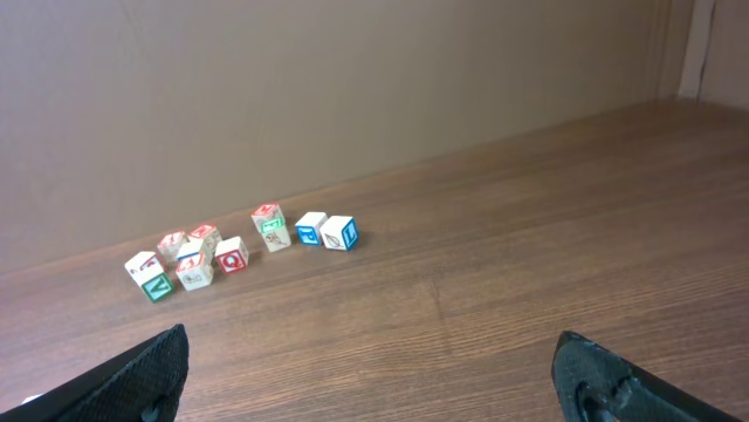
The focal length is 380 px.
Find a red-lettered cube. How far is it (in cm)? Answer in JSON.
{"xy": [232, 256], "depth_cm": 46.2}
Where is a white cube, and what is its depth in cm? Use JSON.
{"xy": [339, 230], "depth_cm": 43.7}
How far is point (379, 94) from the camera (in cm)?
57.2
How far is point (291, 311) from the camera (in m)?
0.378
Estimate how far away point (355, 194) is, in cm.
57.9
